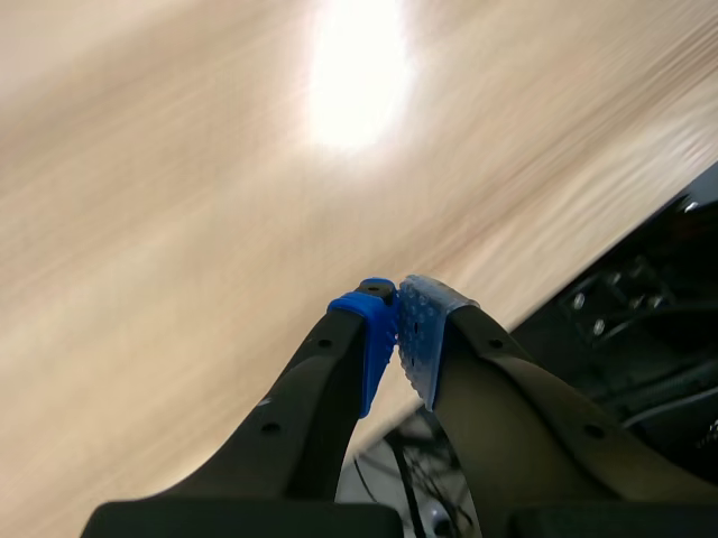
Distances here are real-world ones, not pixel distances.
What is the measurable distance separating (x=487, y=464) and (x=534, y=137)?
0.17 m

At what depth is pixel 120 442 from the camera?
172mm

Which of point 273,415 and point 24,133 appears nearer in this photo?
point 273,415

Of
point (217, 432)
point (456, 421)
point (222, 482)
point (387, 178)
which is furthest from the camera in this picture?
point (387, 178)

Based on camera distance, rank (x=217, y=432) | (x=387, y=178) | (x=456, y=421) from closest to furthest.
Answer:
(x=456, y=421) < (x=217, y=432) < (x=387, y=178)

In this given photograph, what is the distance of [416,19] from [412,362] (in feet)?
0.55

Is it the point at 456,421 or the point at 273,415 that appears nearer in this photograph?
the point at 273,415

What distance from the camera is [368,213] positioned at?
0.19 metres

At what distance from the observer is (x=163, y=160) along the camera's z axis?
0.619ft

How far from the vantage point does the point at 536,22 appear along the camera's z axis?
0.693 ft

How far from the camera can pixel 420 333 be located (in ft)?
0.38

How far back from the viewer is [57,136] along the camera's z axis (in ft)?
0.61

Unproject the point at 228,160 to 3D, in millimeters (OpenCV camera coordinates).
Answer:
(-58, -51, 191)

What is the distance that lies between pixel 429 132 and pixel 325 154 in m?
0.05

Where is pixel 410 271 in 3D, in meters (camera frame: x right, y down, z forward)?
(0.020, -0.003, 0.190)

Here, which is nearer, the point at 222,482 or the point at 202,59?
the point at 222,482

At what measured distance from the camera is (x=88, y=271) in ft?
0.59

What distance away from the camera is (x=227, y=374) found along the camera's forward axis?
0.18 metres

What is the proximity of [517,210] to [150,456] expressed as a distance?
184 mm

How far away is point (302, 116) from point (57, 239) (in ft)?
0.38

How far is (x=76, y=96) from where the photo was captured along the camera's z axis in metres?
0.19

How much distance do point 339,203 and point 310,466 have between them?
138 millimetres

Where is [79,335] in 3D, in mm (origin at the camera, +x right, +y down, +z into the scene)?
(-114, 23, 176)
